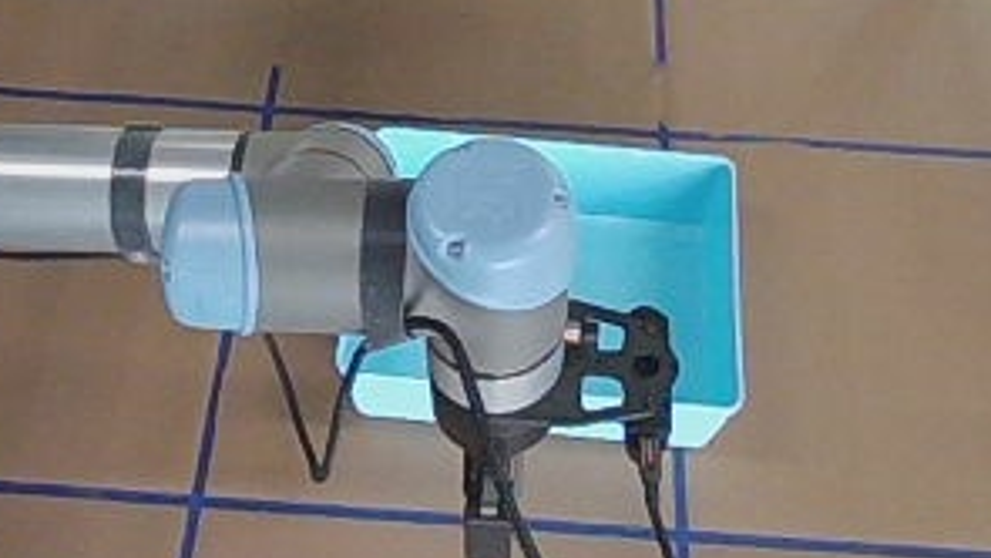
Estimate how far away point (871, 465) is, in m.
1.043
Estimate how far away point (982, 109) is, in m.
1.258
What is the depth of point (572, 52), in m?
1.299
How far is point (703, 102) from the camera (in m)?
1.263
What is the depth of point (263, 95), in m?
1.263
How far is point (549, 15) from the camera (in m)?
1.327
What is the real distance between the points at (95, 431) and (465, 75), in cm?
50.0
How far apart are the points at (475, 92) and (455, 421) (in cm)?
62.3
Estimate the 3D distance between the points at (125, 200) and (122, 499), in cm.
41.9
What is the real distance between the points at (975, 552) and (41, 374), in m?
0.796
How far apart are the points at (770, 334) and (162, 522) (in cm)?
55.1
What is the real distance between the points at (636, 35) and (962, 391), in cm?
47.4
